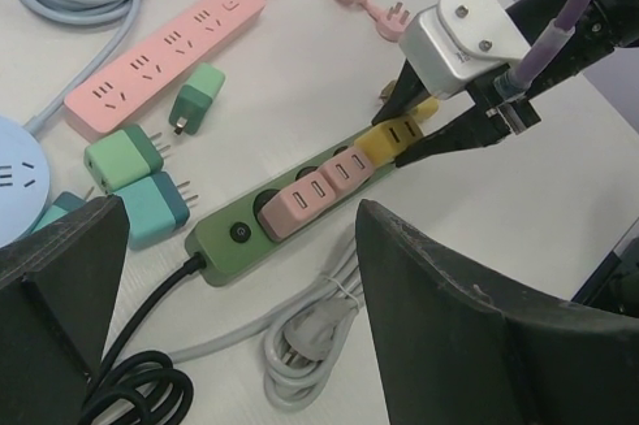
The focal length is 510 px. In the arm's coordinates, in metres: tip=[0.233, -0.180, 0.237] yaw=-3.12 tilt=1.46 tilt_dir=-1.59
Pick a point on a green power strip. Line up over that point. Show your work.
Green power strip: at (231, 239)
Spot straight below the gripper: (131, 350)
Offset right in the picture ~ 0.057 m
Offset up in the picture ~ 0.075 m
Picture right, in the arm's axes = (cos(yaw), sin(yaw)) = (cos(-3.12), sin(-3.12)) = (-1.000, -0.022)
Picture up, in the arm's axes = (-sin(yaw), cos(yaw)) = (0.022, -1.000)
Move = offset right * picture right + offset up * picture up = 0.057 * (-1.000, -0.022) + 0.075 * (0.022, -1.000) = (-0.055, -0.076) m
New position = tip + move = (0.233, -0.180) + (-0.055, -0.076) = (0.178, -0.256) m
Length of the move = sqrt((-0.055)**2 + (-0.076)**2) = 0.094 m
Lined up already (within 0.02 m)? 0.094 >= 0.02, so no
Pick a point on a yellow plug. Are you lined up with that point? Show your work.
Yellow plug: at (389, 138)
Spot straight below the gripper: (131, 350)
Offset right in the picture ~ 0.157 m
Offset up in the picture ~ 0.146 m
Picture right, in the arm's axes = (cos(yaw), sin(yaw)) = (cos(-3.12), sin(-3.12)) = (-1.000, -0.022)
Picture up, in the arm's axes = (-sin(yaw), cos(yaw)) = (0.022, -1.000)
Move = offset right * picture right + offset up * picture up = 0.157 * (-1.000, -0.022) + 0.146 * (0.022, -1.000) = (-0.154, -0.149) m
New position = tip + move = (0.233, -0.180) + (-0.154, -0.149) = (0.079, -0.329) m
Length of the move = sqrt((-0.154)**2 + (-0.149)**2) = 0.214 m
Lined up (within 0.02 m)? 0.214 >= 0.02, so no
